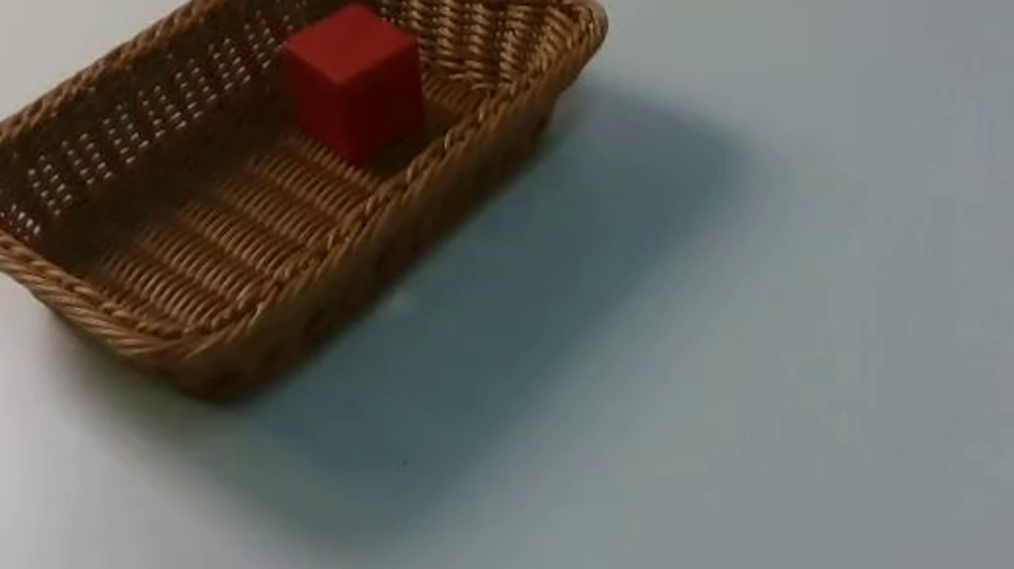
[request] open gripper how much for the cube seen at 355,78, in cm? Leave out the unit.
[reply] 7.3
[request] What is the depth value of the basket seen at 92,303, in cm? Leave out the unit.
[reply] 48.7
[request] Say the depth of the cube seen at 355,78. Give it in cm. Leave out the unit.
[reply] 58.6
